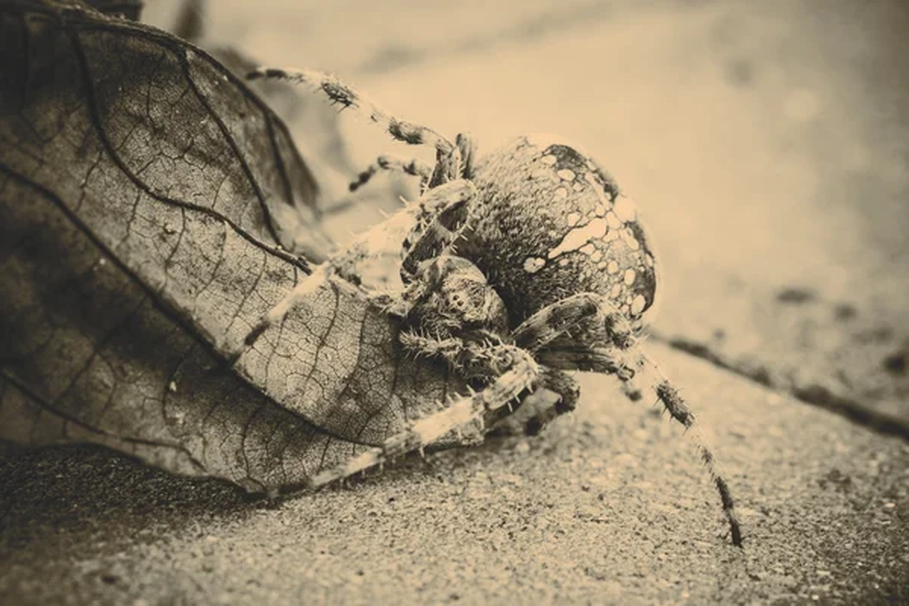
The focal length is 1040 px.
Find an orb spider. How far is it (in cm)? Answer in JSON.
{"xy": [512, 282], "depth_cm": 4.8}
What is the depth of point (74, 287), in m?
0.036
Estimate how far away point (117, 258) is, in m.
0.036
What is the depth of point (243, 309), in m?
0.040
